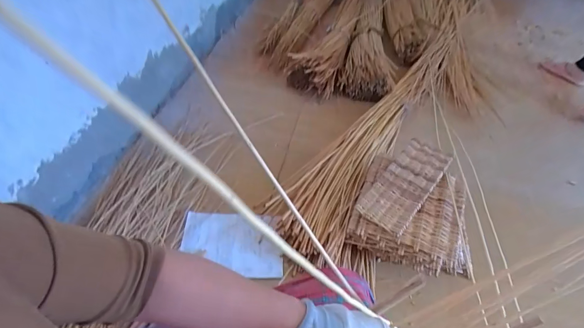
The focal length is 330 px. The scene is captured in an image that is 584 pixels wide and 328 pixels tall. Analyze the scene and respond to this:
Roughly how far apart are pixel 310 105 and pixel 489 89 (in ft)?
3.050

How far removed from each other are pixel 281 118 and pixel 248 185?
402mm

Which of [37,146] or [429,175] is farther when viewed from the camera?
[429,175]

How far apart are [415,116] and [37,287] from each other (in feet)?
4.714

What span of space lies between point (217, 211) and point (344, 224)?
419 millimetres

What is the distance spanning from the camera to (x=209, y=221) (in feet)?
3.592

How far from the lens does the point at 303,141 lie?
1360 millimetres

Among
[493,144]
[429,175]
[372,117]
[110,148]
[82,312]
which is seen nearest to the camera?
[82,312]

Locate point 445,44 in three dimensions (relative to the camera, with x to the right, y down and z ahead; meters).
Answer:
(0.828, -0.644, 1.769)

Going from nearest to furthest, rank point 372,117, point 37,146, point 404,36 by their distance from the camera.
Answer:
point 37,146 < point 372,117 < point 404,36

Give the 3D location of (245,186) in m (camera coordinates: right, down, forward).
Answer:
(-0.166, 0.079, 1.163)

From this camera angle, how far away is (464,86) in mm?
1577

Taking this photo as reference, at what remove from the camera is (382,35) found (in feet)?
5.923

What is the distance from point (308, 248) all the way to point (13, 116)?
32.16 inches

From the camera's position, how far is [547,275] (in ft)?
3.466

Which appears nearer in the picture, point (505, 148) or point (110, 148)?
point (110, 148)

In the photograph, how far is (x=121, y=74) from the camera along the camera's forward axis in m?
1.136

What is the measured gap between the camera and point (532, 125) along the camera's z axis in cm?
155.9

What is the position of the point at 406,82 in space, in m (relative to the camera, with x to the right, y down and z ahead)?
(0.539, -0.386, 1.551)

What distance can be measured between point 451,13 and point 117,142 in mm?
2051

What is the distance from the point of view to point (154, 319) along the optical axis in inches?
14.44

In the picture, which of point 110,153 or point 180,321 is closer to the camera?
point 180,321

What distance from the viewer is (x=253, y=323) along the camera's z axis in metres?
0.378
